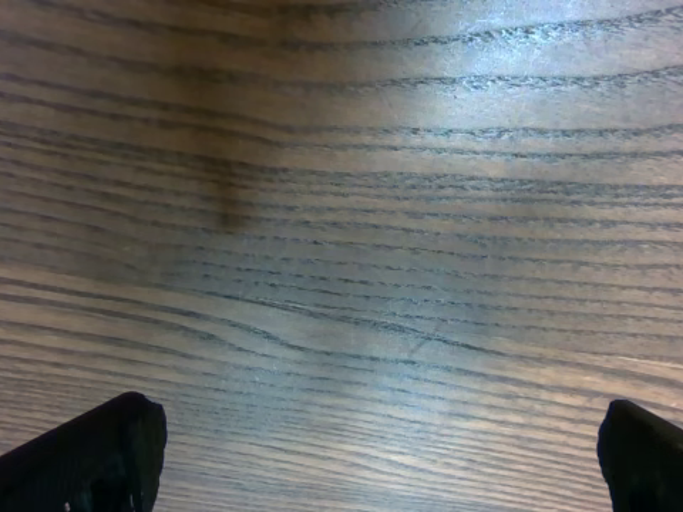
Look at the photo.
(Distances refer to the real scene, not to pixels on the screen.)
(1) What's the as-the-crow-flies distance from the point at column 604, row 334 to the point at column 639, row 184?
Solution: 0.047 meters.
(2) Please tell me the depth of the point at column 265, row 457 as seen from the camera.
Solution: 0.163 meters.
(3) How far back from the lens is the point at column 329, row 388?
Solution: 0.148 meters.
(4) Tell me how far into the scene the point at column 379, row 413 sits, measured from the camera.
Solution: 0.151 meters.
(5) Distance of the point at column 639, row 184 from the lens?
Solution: 0.113 meters.
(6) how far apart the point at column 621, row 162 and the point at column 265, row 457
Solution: 0.144 meters.
